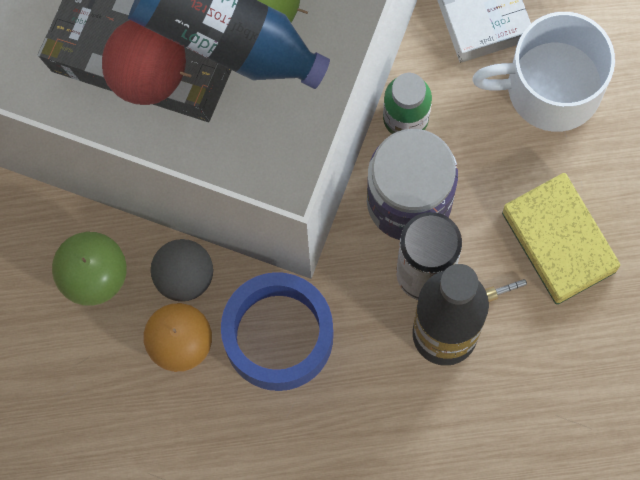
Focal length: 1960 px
The mug seen at (x=556, y=71) measures 0.1 m across.
The estimated distance from the bottle seen at (x=407, y=103) to the mug seen at (x=556, y=71) is 0.2 m.
